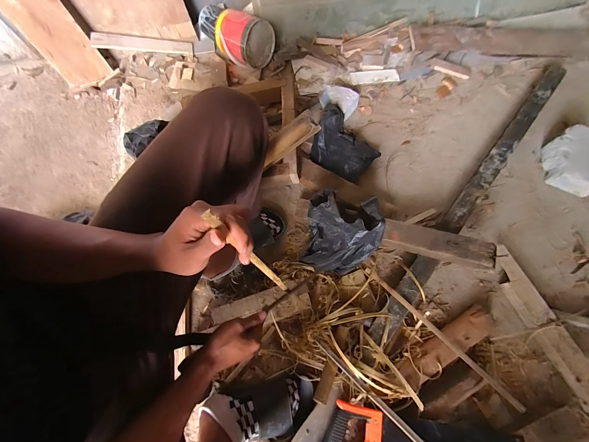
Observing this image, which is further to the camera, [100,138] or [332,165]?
[100,138]

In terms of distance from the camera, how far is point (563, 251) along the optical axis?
0.734 meters

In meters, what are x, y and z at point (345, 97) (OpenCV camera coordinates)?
(0.170, -0.415, 0.861)

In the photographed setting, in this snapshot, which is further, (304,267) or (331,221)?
(304,267)

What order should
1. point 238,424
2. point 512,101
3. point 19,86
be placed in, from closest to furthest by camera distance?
point 238,424 → point 512,101 → point 19,86

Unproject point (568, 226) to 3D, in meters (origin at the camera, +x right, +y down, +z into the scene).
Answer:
(0.816, 0.017, 0.763)

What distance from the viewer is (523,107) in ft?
2.892

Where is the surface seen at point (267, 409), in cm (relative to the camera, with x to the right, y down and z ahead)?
(-5.9, 41.4, 56.5)

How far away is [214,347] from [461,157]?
2.991 feet

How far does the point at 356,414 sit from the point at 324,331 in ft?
0.569

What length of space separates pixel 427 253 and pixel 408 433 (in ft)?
1.315

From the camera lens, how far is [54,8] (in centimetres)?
84.8

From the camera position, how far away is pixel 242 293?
0.711 metres

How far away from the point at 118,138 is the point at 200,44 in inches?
19.60

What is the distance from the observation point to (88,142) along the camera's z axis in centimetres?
96.5

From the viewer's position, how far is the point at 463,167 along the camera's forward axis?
2.730 ft

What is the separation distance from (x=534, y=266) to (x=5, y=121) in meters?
1.939

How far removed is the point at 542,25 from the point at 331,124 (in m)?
0.972

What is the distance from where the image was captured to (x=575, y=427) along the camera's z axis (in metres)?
0.547

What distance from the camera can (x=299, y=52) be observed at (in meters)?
1.014

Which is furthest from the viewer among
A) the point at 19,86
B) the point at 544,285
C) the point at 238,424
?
the point at 19,86

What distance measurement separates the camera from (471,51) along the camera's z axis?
973mm

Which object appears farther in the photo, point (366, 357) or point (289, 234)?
point (289, 234)
